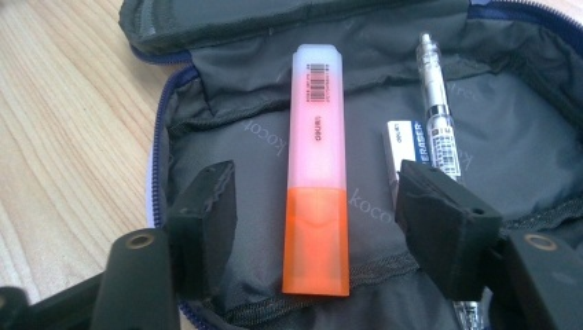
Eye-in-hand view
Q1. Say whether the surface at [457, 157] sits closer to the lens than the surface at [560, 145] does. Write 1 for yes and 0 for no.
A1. 1

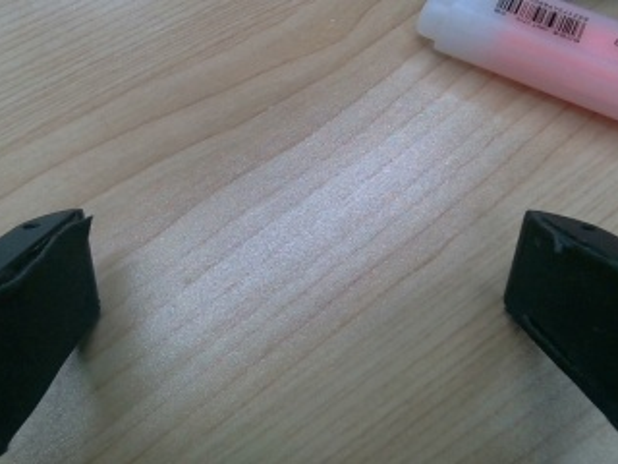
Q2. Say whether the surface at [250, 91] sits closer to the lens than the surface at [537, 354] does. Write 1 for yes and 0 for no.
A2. 0

